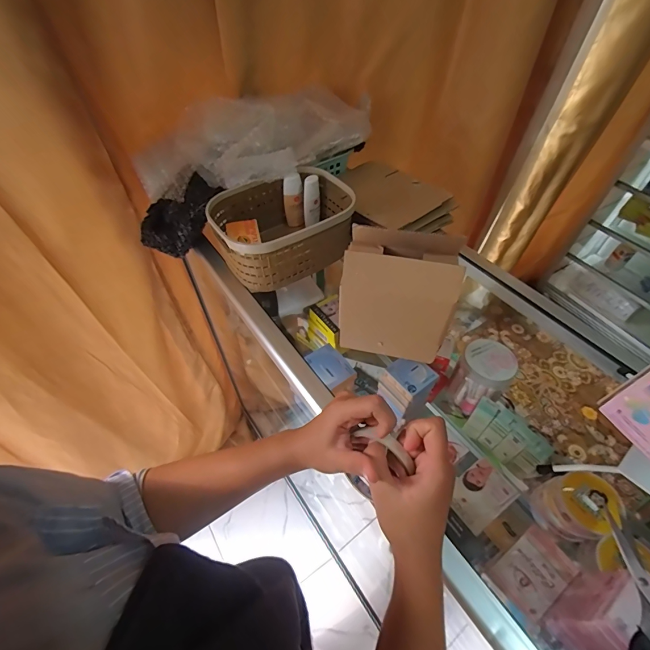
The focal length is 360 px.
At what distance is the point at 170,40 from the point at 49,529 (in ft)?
2.305

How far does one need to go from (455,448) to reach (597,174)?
1289 mm

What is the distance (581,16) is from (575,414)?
1371mm

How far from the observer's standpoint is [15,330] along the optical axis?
58.9 centimetres

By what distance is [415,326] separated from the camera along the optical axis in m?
0.430

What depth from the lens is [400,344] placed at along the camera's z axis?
1.519 feet

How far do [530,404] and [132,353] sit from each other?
1532 millimetres

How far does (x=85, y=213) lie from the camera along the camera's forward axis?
619mm

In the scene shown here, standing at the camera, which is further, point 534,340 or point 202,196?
point 534,340

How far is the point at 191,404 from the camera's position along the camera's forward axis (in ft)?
3.825

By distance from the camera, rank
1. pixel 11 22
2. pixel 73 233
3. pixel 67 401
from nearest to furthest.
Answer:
1. pixel 11 22
2. pixel 73 233
3. pixel 67 401

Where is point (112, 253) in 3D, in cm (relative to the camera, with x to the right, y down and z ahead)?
(-40.5, -13.7, 68.3)

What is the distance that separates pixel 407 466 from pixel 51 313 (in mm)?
657

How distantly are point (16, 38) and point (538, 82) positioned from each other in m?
0.935

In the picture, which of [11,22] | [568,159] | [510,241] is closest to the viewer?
[11,22]

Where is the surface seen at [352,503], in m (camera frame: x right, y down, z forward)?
(0.100, 0.646, 1.296)

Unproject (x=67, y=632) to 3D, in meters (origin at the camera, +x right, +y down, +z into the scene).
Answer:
(-0.136, 0.163, 0.190)

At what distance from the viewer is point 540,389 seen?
1.579m

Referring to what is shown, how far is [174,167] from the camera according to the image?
0.634m

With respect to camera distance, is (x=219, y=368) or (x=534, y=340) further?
(x=534, y=340)

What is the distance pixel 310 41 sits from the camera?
68.3cm

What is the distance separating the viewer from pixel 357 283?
407mm
